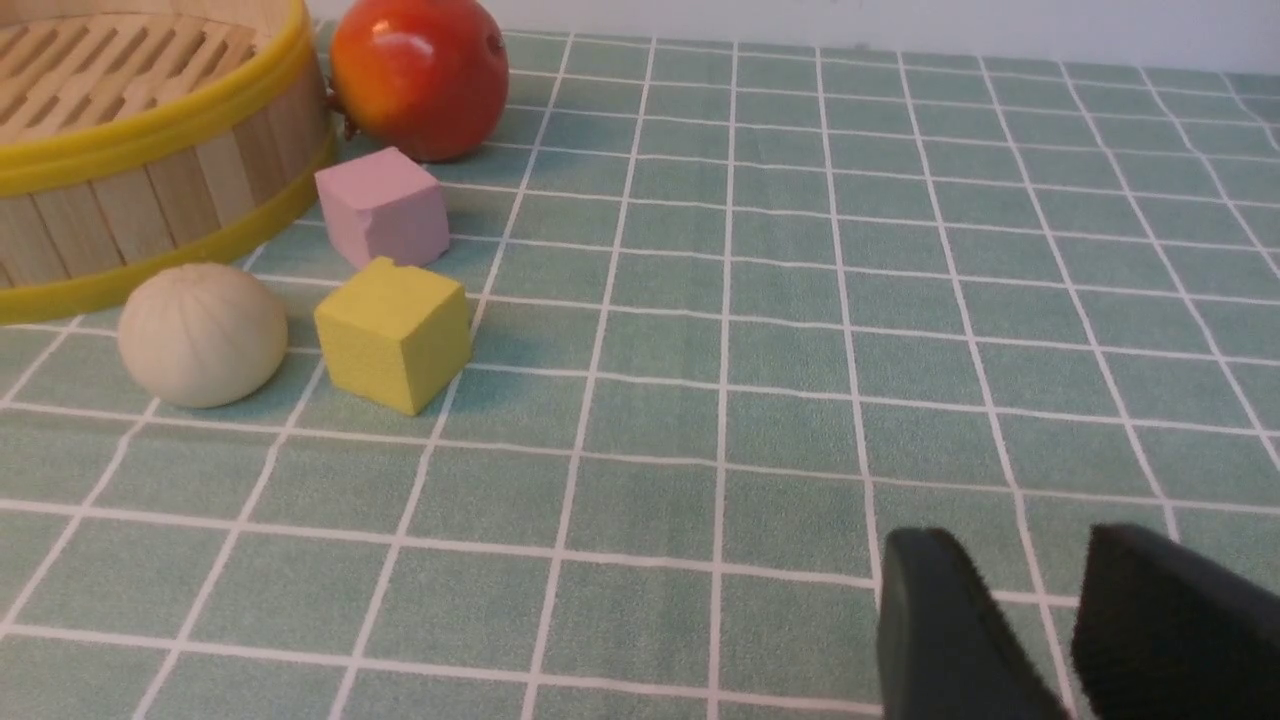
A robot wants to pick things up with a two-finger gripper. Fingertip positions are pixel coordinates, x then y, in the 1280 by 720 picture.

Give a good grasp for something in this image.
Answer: [[96, 397], [284, 294]]

